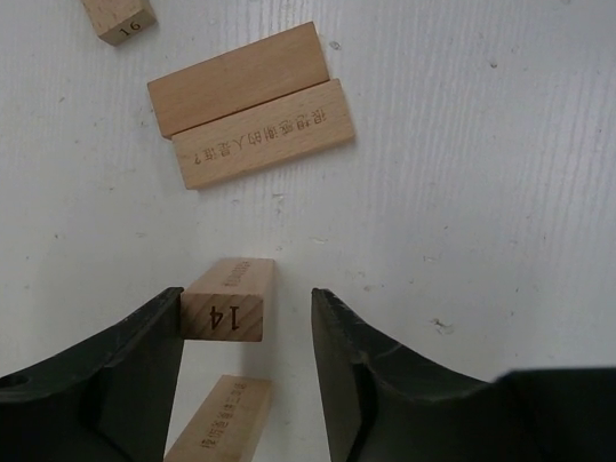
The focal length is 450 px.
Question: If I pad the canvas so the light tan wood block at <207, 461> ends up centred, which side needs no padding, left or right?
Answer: Right

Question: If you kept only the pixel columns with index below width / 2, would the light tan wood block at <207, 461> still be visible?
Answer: Yes

